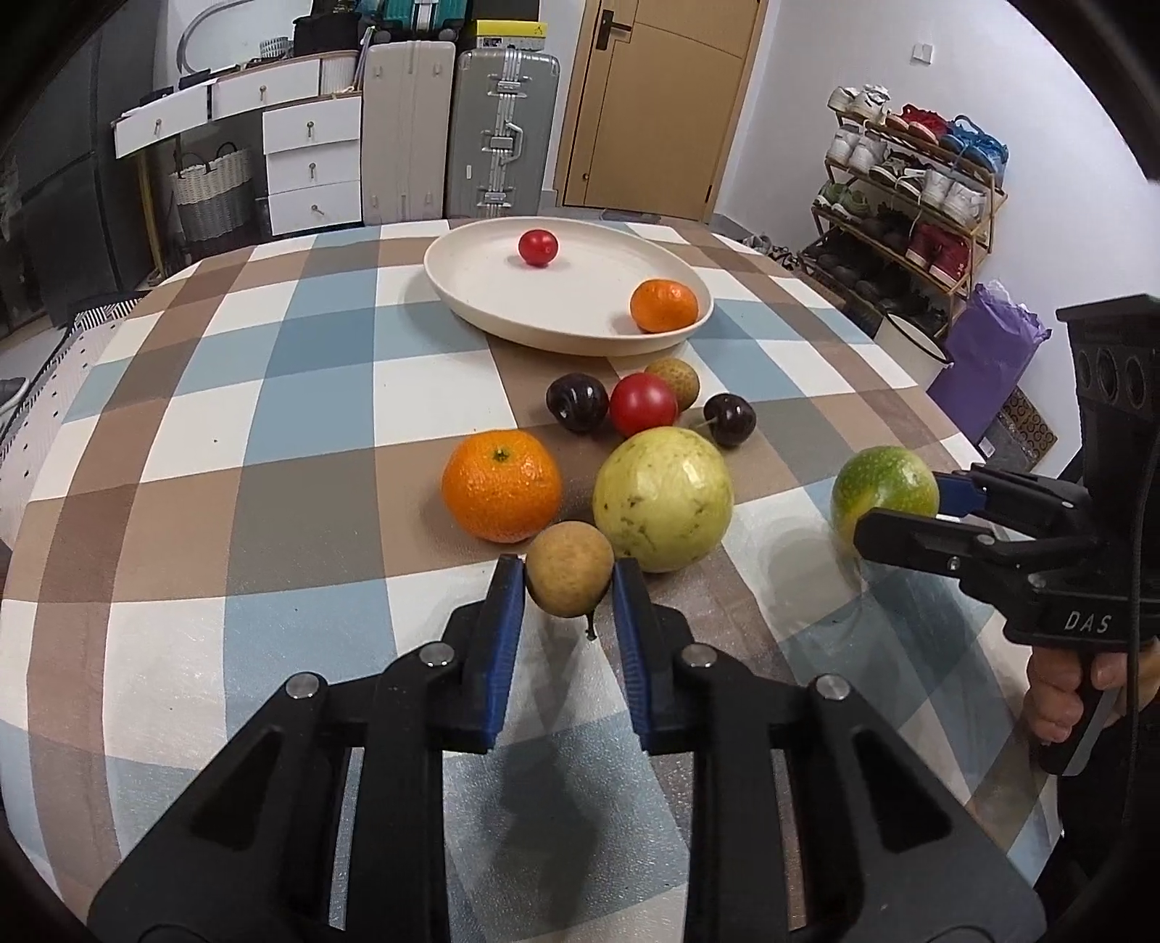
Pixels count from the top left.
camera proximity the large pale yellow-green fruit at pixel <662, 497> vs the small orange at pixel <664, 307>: The large pale yellow-green fruit
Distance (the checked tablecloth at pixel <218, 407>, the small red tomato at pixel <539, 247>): 279 mm
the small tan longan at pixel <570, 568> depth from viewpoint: 120 mm
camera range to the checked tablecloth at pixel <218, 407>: 207 mm
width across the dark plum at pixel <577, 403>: 34 mm
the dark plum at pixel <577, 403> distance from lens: 225 mm
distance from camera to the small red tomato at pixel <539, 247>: 353 mm
